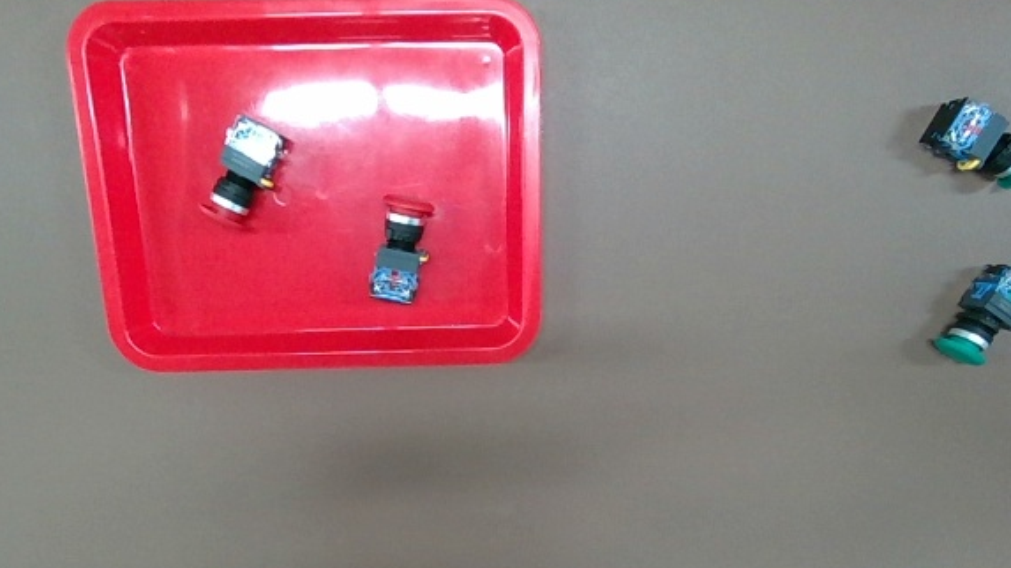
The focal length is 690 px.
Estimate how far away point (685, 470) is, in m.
0.59
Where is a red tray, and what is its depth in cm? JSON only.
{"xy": [396, 94], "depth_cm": 51.2}
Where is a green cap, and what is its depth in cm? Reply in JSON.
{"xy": [960, 350], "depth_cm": 54.5}
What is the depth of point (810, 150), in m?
0.53
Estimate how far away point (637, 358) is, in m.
0.57
